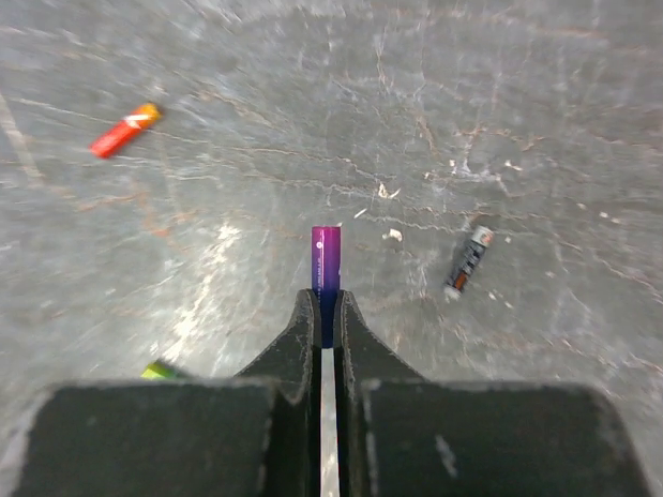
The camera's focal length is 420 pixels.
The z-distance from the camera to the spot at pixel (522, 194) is 0.234 metres.
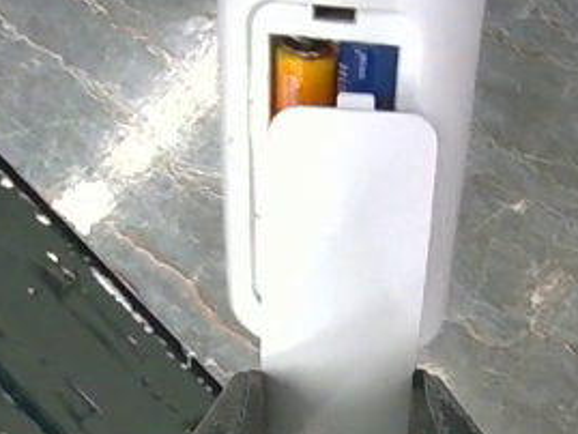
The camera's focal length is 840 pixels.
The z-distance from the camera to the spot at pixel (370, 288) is 0.139 metres.
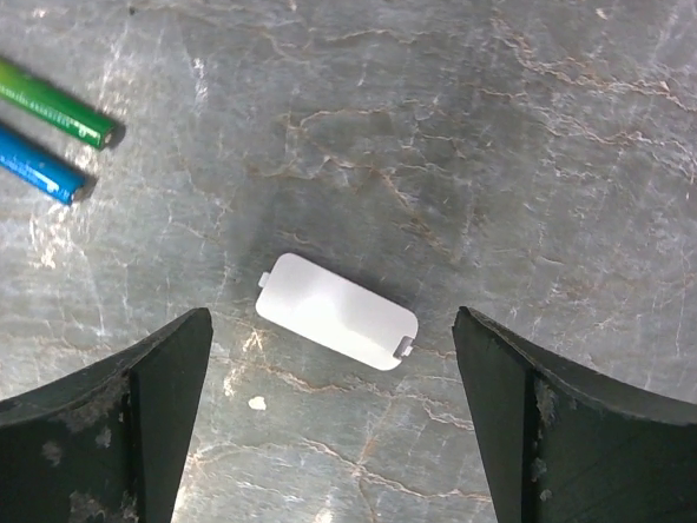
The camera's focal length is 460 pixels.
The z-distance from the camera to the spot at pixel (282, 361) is 0.183 metres.
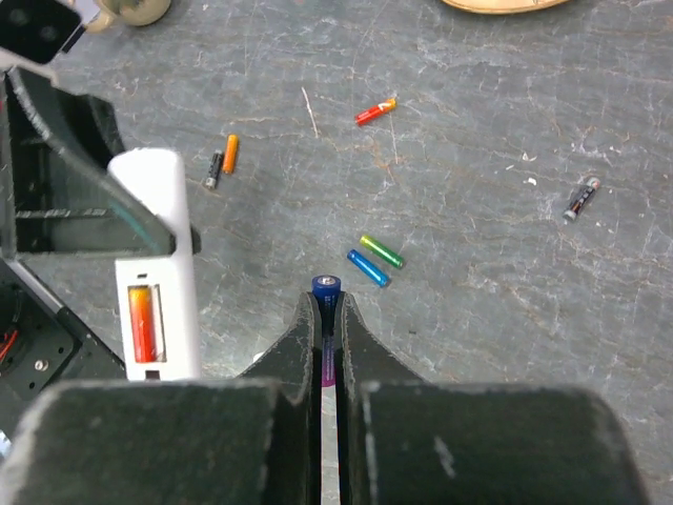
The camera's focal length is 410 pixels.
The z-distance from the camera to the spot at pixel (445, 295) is 0.348 metres.
